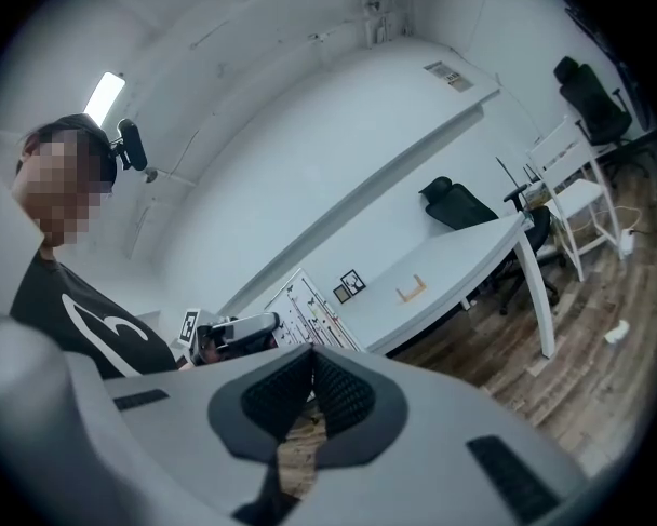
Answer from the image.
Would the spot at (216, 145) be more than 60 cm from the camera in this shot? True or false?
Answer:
true
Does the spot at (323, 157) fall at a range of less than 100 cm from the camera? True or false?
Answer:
false
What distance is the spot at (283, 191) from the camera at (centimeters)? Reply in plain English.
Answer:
The spot at (283, 191) lies at roughly 128.7 cm from the camera.
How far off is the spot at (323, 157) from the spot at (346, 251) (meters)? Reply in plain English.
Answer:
Straight-line distance, the spot at (346, 251) to the spot at (323, 157): 0.804 m.
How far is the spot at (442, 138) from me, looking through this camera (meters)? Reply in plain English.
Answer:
The spot at (442, 138) is at a depth of 1.087 m.
